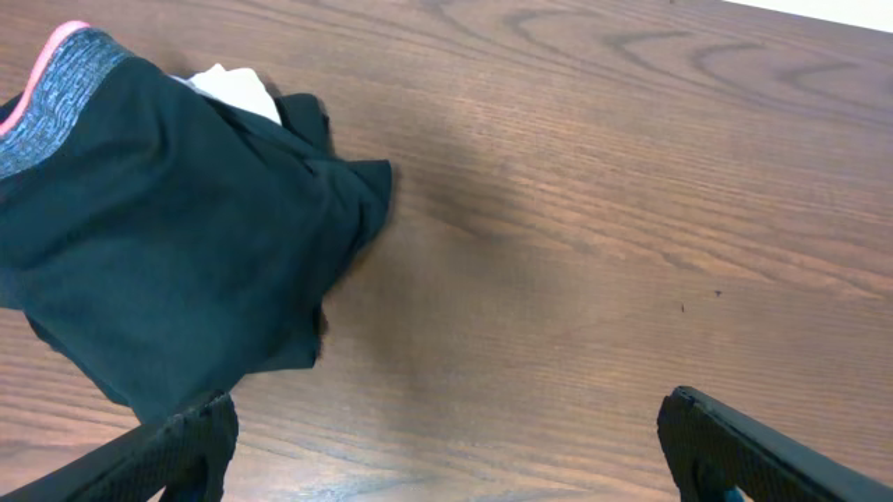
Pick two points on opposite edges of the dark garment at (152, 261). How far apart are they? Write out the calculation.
Physical span ≈ 18.6 cm
Endpoints: (94, 379), (230, 107)
Span in pixels = √((230 − 94)² + (379 − 107)²) = 304 px
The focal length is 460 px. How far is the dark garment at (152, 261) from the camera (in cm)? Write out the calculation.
Depth = focal length × physical span / span in pixels = 460 × 18.6 / 304 = 28.1 cm
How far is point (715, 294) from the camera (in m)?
0.382
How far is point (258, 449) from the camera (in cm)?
30.0
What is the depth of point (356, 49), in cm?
43.2
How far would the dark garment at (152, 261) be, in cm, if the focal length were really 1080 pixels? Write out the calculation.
Depth = focal length × physical span / span in pixels = 1080 × 18.6 / 304 = 66.1 cm
